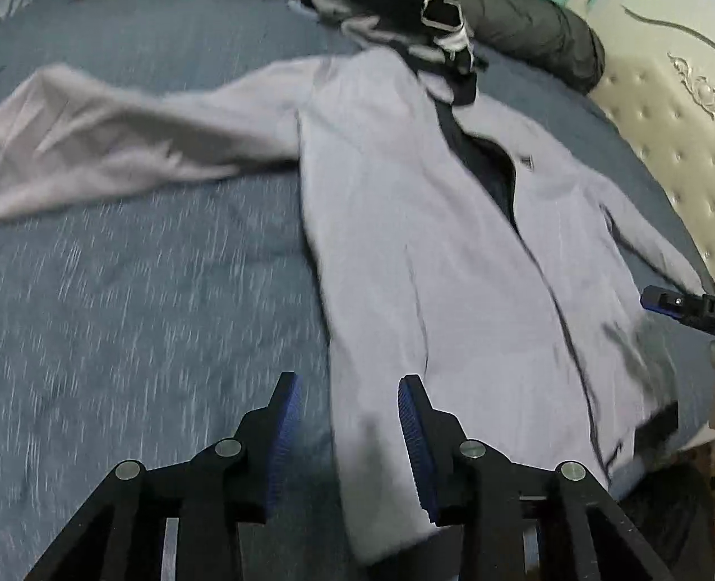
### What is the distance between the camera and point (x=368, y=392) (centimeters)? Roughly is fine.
22cm

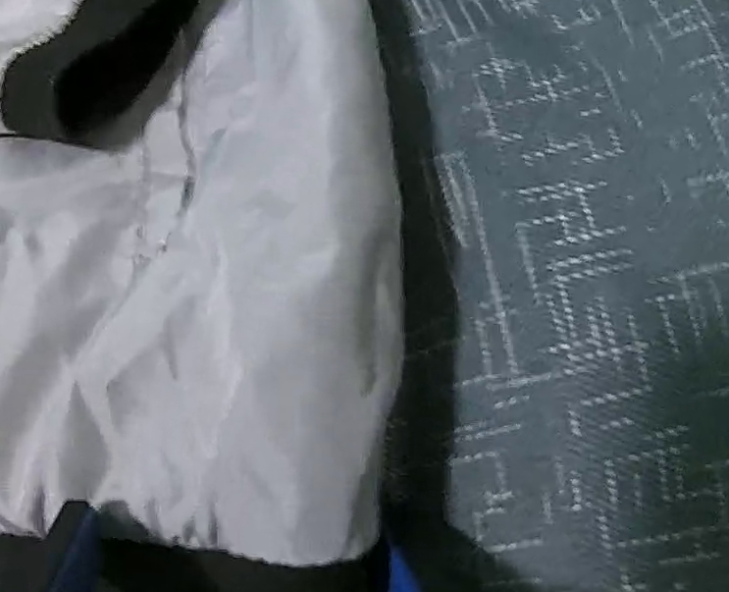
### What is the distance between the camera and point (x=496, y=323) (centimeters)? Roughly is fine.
11cm

